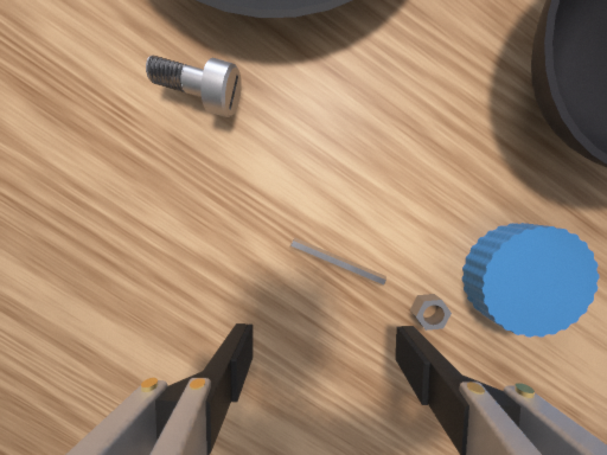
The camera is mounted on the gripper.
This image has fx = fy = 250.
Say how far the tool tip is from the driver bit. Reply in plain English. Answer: The distance from the fingertips to the driver bit is 41 millimeters.
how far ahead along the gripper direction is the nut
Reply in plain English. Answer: The nut lies ahead of the gripper tips, along the gripper axis, by 12 millimeters.
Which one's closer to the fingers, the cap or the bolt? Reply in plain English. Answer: Relative to the fingertips, the closer of the cap and the bolt is the cap.
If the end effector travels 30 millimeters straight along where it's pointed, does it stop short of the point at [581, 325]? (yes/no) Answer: No.
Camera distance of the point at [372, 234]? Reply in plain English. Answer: The camera sees the point at [372, 234] at a depth of 136 millimeters.
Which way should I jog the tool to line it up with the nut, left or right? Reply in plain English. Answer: The lateral correction needed for the nut is to the right.
